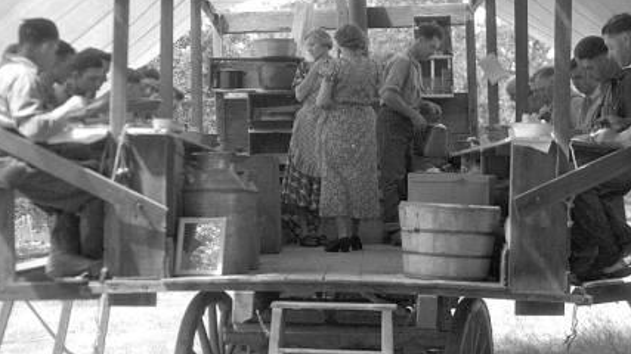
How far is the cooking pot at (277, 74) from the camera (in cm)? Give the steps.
Opposite edges: (257, 70), (296, 70)
Physical size ≈ 31.5 cm
Size in pixels = 296 - 257 = 39 px
Focal length ≈ 1170 px
Distance from the camera = focal length × physical size / size in pixels = 1170 × 31.5 / 39 = 945.0 cm
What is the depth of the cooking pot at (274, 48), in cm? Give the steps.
Opposite edges: (250, 48), (297, 47)
Physical size ≈ 36.9 cm
Size in pixels = √((297 - 250)² + (48 - 47)²) = 47 px
Distance from the camera = focal length × physical size / size in pixels = 1170 × 36.9 / 47 = 918.6 cm
